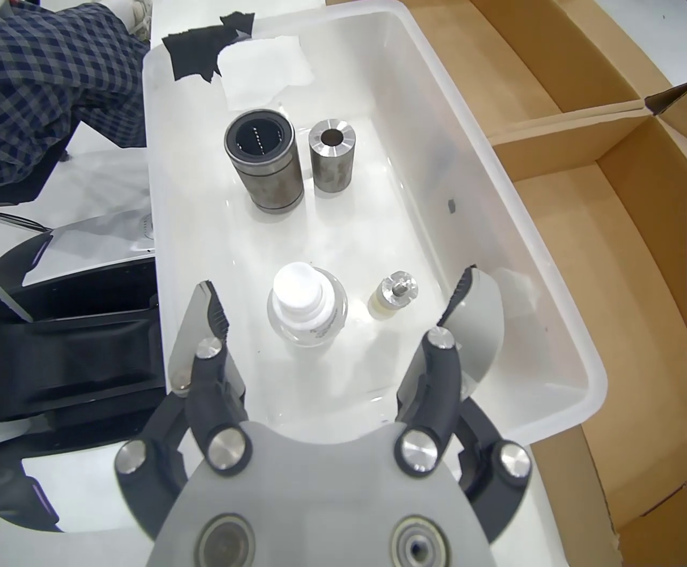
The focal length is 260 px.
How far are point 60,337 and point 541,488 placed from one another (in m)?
0.755

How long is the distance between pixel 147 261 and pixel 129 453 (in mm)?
515

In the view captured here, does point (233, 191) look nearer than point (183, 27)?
Yes

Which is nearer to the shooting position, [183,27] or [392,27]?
[392,27]

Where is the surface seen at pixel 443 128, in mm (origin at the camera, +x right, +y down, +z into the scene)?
(75, -99, 165)

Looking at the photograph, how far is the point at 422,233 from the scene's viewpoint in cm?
23.6

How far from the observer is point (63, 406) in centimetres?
44.3

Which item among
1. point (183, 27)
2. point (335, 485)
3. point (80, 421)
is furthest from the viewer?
point (80, 421)

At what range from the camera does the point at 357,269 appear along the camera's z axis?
0.229 metres

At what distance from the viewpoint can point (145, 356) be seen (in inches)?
20.54

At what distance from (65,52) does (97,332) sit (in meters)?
0.479

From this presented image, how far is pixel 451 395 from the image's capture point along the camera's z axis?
7.1 cm

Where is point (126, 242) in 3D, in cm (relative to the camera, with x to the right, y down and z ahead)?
(-39.6, -6.7, 49.2)

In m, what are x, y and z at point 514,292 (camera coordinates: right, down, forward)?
(0.107, 0.009, 0.144)

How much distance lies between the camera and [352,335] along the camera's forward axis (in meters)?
0.215

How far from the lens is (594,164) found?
0.826 ft

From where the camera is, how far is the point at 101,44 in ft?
1.066

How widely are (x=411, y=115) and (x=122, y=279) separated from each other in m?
0.590

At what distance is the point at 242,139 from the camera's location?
7.48 inches

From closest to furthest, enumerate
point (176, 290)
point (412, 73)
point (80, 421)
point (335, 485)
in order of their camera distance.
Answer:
point (335, 485) → point (176, 290) → point (412, 73) → point (80, 421)

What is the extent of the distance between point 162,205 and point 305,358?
148mm

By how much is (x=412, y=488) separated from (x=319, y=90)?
11.39 inches

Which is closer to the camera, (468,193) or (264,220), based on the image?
(468,193)
